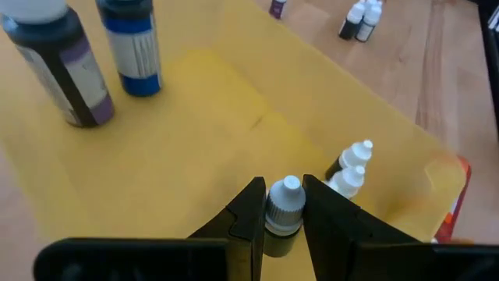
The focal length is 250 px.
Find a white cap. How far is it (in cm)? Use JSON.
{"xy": [284, 206], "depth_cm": 8.9}
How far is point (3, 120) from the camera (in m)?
0.180
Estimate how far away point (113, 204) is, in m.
0.161
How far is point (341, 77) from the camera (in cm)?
18.2
